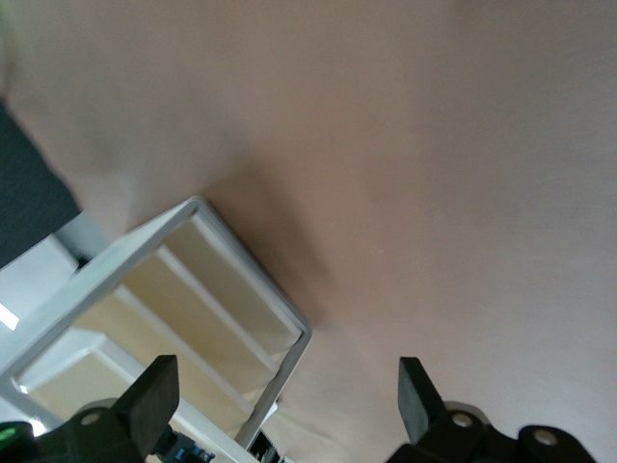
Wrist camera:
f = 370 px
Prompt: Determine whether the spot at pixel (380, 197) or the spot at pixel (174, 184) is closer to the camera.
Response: the spot at pixel (380, 197)

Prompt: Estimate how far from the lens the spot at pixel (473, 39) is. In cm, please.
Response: 22.8 centimetres

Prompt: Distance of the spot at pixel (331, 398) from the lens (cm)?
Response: 77.5 centimetres

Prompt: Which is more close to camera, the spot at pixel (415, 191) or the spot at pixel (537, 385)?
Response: the spot at pixel (415, 191)

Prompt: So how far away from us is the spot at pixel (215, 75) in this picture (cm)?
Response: 35.4 centimetres

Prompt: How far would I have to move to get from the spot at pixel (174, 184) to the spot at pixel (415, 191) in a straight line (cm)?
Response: 34.8 centimetres

